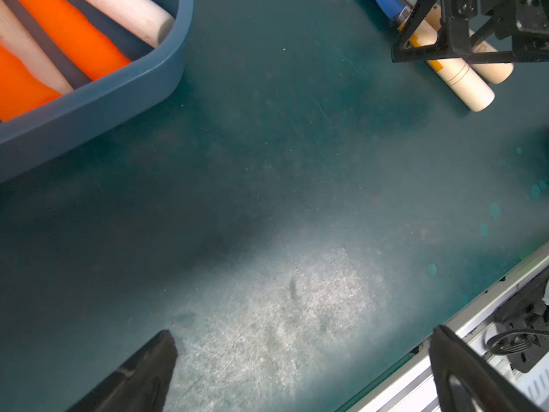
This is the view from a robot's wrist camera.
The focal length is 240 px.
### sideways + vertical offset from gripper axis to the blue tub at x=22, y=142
left: 137 millimeters, then up: 62 millimeters

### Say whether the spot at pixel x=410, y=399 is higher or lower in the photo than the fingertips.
lower

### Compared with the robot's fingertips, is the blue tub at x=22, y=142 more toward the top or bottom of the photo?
top

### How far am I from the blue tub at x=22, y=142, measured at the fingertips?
about 162 millimeters

